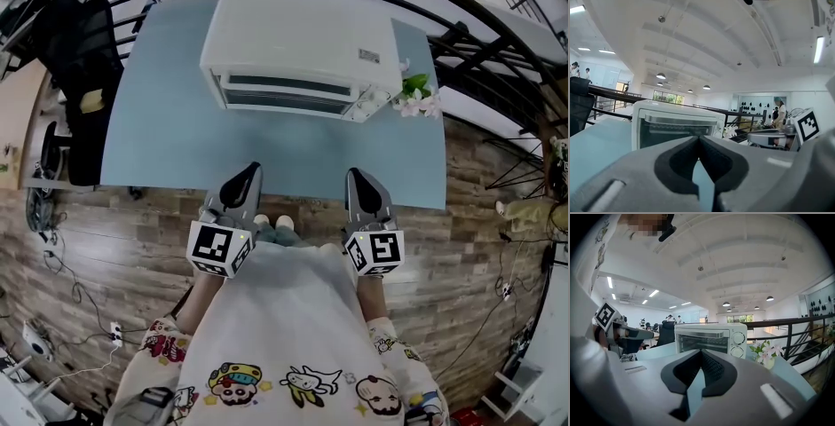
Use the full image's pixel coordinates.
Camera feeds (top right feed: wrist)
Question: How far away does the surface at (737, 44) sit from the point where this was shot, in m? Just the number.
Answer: 2.18

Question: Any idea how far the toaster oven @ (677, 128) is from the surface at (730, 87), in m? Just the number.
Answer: 4.86

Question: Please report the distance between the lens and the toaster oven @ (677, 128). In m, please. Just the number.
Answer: 0.54

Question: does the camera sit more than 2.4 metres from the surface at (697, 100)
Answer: Yes.

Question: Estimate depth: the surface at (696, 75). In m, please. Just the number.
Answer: 5.10

